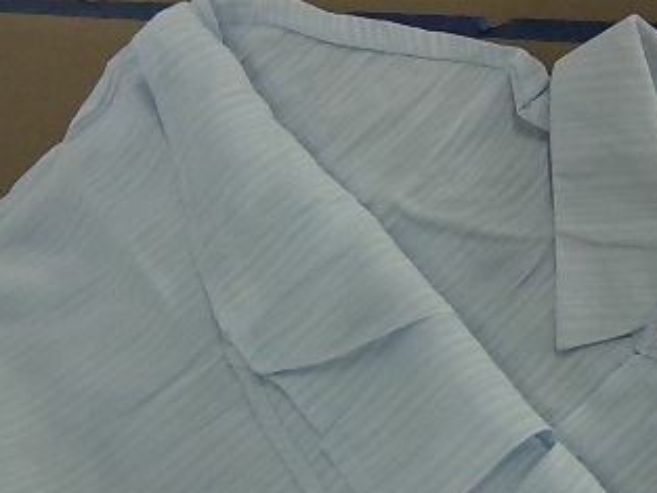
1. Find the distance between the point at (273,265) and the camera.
428 millimetres.
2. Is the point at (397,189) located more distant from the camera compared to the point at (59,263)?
No.
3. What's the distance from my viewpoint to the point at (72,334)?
465 millimetres.
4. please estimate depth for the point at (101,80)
491 millimetres.
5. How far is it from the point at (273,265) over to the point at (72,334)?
107 millimetres.
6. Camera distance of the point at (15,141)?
514 millimetres.
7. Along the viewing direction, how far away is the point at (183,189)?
459 millimetres.
